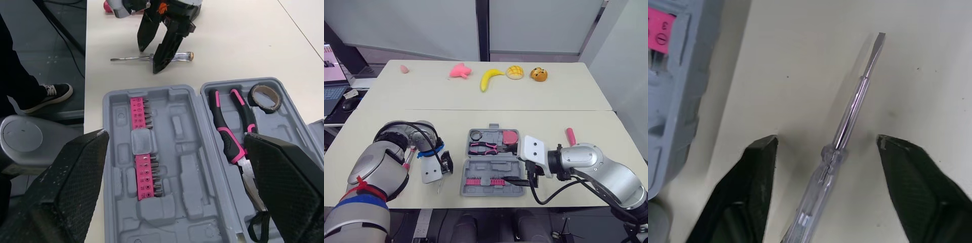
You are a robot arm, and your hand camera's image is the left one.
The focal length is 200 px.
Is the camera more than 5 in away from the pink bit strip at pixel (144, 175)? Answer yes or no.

Yes

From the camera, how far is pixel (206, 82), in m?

0.291 m from the camera.

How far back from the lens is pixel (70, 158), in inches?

About 2.6 in.

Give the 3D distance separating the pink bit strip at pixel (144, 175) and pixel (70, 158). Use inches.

Straight line: 5.9 in.

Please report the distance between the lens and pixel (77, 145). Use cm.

Its depth is about 7.2 cm.

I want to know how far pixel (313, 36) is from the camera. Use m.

About 0.354 m.

